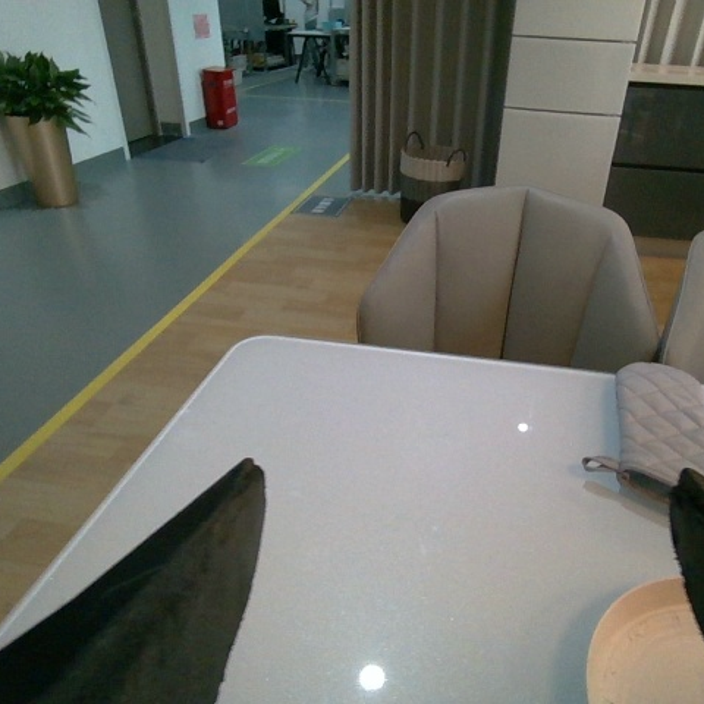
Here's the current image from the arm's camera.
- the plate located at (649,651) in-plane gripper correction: 167 mm to the right and 331 mm down
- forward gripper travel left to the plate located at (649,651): 185 mm
